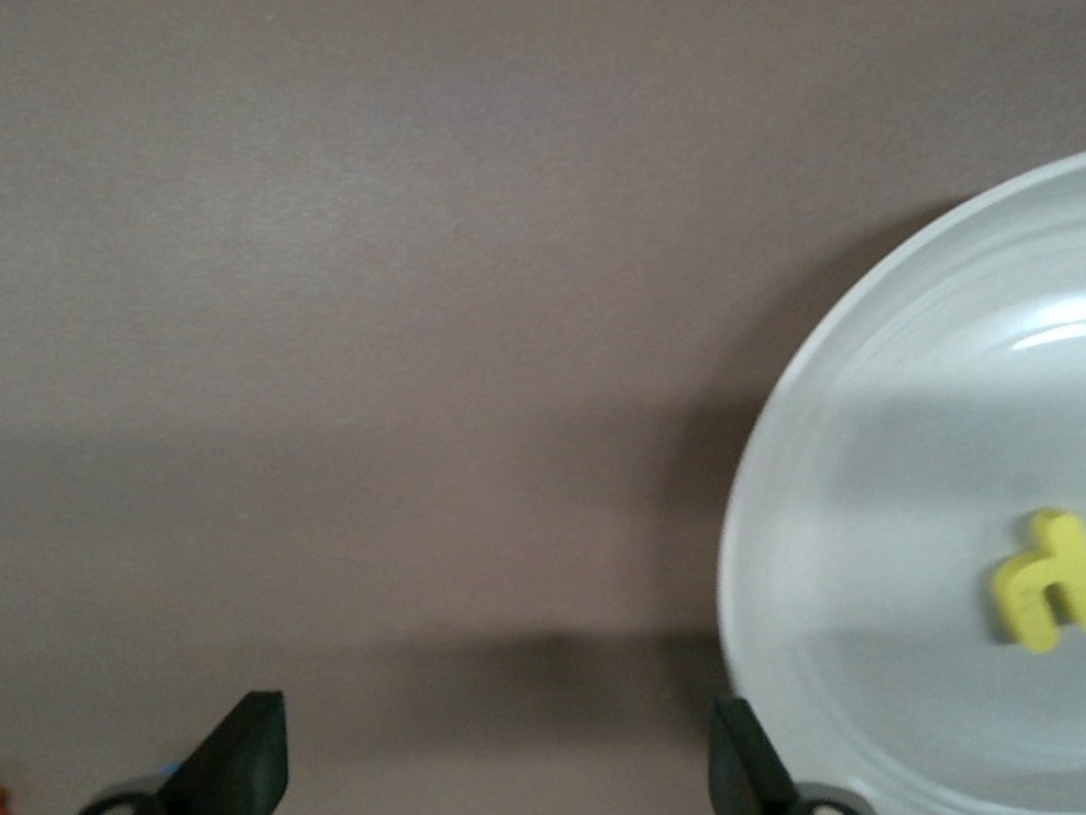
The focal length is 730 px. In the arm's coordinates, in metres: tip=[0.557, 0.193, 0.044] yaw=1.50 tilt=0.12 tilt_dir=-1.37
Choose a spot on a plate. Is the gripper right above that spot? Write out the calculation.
Plate: at (963, 400)
Where the gripper would land: (533, 627)
Error right in the picture: about 0.115 m
Error up in the picture: about 0.067 m
Picture right, in the arm's axes = (cos(yaw), sin(yaw)) = (cos(1.50), sin(1.50)) = (0.071, 0.997)
Picture up, in the arm's axes = (-sin(yaw), cos(yaw)) = (-0.997, 0.071)
Move = error right * picture right + error up * picture up = 0.115 * (0.071, 0.997) + 0.067 * (-0.997, 0.071) = (-0.059, 0.119) m
New position = tip + move = (0.557, 0.193) + (-0.059, 0.119) = (0.498, 0.312) m
Length of the move = sqrt((-0.059)^2 + 0.119^2) = 0.133 m
Lined up (within 0.02 m)? 0.133 >= 0.02, so no
